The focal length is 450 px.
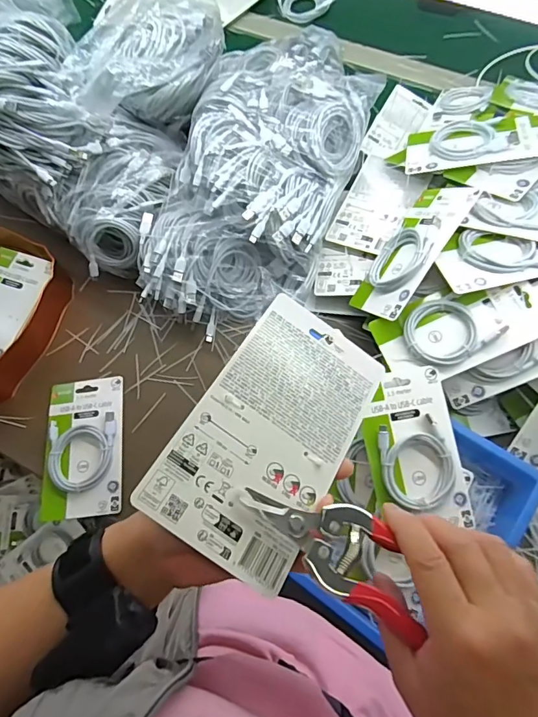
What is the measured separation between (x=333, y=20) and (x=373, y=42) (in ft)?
0.31

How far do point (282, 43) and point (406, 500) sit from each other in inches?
28.11

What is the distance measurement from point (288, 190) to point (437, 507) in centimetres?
41.0

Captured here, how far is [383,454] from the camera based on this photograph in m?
0.48

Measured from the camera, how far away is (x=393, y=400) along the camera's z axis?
0.50 metres

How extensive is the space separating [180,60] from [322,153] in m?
0.21

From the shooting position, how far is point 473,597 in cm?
22.3

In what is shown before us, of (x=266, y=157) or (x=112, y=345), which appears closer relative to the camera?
(x=266, y=157)

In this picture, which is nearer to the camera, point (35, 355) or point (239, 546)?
point (239, 546)

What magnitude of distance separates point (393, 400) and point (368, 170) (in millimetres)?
362

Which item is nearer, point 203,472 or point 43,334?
point 203,472

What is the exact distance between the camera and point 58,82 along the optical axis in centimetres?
58.2

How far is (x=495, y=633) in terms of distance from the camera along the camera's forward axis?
0.21 m

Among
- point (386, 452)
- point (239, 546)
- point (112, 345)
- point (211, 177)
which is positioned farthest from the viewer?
point (112, 345)

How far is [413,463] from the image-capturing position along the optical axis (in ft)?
1.60

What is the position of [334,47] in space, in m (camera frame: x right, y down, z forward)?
(0.110, -0.518, 0.743)

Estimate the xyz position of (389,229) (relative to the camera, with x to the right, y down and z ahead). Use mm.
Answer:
(164, -176, 609)

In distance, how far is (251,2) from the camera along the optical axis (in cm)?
87.4

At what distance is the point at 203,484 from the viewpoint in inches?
10.15

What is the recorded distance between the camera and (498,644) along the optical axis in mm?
209

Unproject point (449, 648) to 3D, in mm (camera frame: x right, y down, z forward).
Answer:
(87, 139, 214)

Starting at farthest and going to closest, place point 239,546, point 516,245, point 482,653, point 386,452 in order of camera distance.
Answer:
point 516,245 → point 386,452 → point 239,546 → point 482,653

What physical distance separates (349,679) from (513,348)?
368 millimetres
